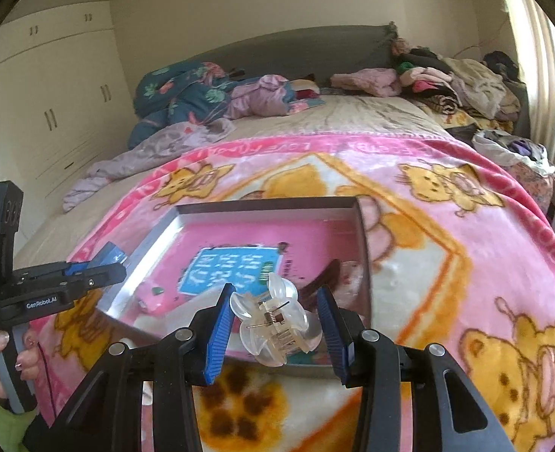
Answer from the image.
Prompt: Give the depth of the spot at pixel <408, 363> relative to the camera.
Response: Approx. 6.0 centimeters

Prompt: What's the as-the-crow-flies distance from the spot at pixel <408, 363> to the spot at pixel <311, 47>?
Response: Approx. 205.4 centimeters

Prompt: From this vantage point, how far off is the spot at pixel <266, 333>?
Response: Approx. 9.9 centimeters

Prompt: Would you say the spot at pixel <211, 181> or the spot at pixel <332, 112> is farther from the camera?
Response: The spot at pixel <332, 112>

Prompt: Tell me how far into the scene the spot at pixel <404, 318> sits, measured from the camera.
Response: Approx. 18.6 centimeters

